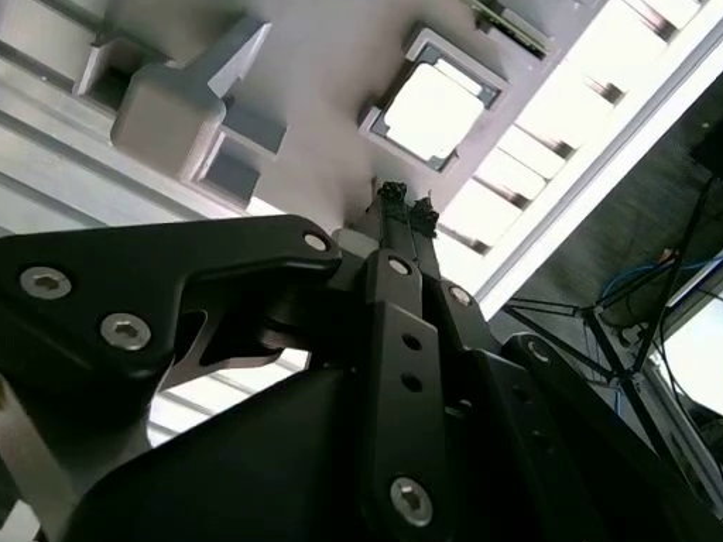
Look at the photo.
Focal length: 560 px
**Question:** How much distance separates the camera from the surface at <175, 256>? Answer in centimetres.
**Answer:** From where the picture was taken, the surface at <175, 256> is about 9.1 cm away.

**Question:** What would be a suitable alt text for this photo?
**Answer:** A black robotic gripper reaches toward a grey panel with raised fixtures and a bright square in a frame.

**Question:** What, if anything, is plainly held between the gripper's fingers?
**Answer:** Nothing that can be clearly seen

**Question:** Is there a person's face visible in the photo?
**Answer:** No, there isn't.

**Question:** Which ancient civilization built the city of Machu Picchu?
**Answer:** The Inca

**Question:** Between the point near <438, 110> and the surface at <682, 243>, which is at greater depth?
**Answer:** Of the point near <438, 110> and the surface at <682, 243>, the more remote from the camera is the surface at <682, 243>.

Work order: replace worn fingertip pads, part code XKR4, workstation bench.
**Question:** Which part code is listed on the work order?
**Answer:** XKR4

